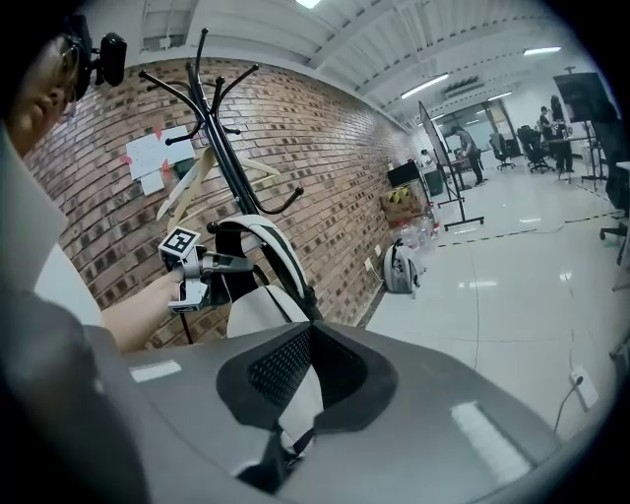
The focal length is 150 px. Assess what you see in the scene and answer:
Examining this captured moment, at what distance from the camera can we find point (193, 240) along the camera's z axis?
0.24m

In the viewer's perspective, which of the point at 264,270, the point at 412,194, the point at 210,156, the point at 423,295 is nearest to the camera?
the point at 210,156

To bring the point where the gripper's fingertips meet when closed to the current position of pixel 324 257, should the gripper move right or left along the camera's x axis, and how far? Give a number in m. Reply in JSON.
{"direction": "right", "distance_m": 0.065}

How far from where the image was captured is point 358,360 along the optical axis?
0.203 ft

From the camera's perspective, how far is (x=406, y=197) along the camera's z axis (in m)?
1.32

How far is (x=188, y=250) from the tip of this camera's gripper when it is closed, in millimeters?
262

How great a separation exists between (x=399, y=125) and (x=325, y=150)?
3.89m

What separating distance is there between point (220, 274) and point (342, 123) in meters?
1.80

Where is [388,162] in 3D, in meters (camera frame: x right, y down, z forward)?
(1.105, -1.309, 1.927)

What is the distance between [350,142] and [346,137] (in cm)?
7.6

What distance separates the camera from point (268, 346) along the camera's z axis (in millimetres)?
70

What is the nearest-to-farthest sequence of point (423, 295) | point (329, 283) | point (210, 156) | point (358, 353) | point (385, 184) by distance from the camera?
point (358, 353), point (210, 156), point (329, 283), point (423, 295), point (385, 184)

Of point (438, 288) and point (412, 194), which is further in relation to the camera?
point (412, 194)

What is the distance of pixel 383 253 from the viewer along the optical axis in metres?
1.43

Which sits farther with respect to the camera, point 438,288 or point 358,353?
point 438,288

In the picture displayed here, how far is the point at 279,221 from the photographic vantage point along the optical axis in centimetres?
74.6

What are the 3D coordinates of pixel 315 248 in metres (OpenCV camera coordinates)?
(0.003, -0.006, 0.880)

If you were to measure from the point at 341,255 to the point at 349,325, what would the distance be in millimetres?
523

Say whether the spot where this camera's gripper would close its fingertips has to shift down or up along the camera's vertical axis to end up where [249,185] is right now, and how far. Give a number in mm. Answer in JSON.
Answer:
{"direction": "up", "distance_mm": 211}

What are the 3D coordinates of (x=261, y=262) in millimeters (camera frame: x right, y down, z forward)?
(-250, 59, 667)

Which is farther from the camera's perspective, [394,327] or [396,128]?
[396,128]

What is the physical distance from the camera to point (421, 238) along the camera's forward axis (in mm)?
1510

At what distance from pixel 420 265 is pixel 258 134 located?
64.71 inches

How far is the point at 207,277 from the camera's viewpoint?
26.0 cm

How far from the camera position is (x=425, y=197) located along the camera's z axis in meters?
1.57

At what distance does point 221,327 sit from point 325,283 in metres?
0.60

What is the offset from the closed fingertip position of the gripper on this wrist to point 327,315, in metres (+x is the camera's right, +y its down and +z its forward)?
(0.084, 0.361, 0.779)
